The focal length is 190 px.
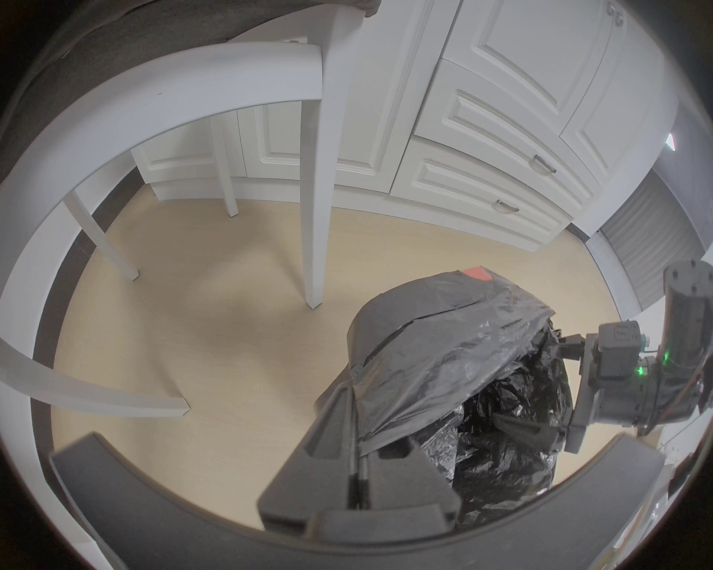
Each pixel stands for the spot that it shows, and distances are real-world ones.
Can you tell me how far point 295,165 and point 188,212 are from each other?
371 millimetres

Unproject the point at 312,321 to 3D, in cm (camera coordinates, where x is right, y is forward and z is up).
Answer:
(-8.9, 37.7, -7.3)

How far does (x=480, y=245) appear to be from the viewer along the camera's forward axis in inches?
24.84

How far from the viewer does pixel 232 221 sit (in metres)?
0.466

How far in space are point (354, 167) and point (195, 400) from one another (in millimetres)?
617

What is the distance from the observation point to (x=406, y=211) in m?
0.578

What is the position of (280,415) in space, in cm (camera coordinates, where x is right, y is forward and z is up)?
(-13.0, 27.9, -22.3)

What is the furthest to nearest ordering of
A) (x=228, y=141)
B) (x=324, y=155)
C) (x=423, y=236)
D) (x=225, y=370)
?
(x=423, y=236), (x=228, y=141), (x=225, y=370), (x=324, y=155)

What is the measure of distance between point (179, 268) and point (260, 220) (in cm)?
24.8

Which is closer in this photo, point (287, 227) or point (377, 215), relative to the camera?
point (287, 227)

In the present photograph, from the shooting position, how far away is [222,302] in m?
0.354

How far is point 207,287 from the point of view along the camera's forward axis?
36.2 cm

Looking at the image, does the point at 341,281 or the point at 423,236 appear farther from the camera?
the point at 423,236

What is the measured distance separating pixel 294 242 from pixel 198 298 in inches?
10.31

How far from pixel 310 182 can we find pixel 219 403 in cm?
37.7

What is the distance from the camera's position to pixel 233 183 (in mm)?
460

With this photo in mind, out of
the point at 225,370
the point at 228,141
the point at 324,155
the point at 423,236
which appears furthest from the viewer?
the point at 423,236

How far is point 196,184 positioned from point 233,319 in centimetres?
46.1

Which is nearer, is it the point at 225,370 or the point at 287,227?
the point at 225,370

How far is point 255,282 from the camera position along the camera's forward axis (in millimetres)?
393

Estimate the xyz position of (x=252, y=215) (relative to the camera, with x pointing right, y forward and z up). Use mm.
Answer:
(-297, 492, 202)

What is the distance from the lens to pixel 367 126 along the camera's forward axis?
352 millimetres

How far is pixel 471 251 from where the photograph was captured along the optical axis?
0.597m
